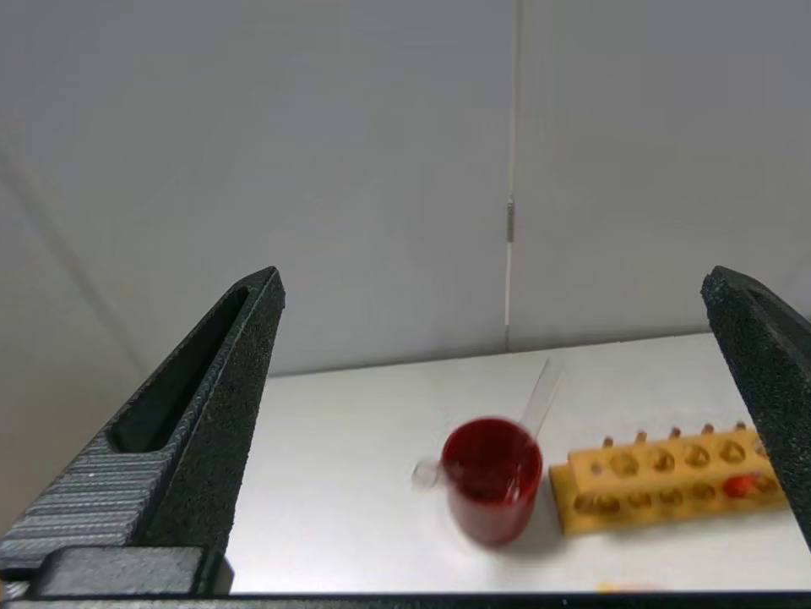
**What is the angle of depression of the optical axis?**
around 44°

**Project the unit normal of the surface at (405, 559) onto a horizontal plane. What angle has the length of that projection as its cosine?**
around 90°

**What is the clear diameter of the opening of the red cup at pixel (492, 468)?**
around 75 millimetres

